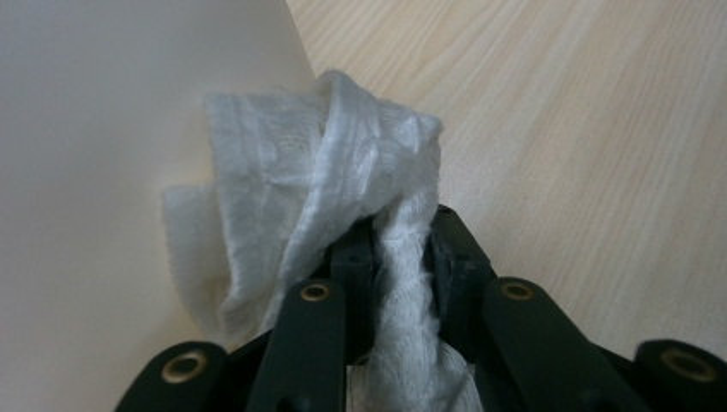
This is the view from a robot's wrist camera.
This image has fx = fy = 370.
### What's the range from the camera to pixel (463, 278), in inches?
~3.0 inches

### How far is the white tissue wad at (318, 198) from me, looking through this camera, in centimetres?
~8.0 centimetres

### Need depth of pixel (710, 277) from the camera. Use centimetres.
~11.5 centimetres

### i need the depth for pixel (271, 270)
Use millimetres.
~85 millimetres

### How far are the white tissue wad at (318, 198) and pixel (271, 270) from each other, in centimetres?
~2.0 centimetres

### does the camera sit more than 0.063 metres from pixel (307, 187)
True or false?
true

